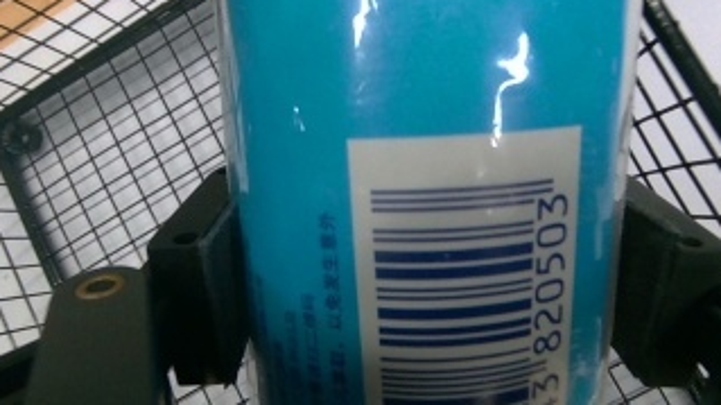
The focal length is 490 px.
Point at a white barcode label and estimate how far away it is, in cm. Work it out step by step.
Location: (464, 308)
Opposite edges: (358, 303), (570, 303)
Apparent span = 570 - 358 = 212 px
Actual span ≈ 2.9 cm
Depth = focal length × actual span / apparent span = 490 × 2.9 / 212 = 6.7 cm
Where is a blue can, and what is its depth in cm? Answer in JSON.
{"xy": [426, 114], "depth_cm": 5.9}
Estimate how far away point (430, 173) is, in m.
0.060
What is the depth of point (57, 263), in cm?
20.9
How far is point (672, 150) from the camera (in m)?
0.181
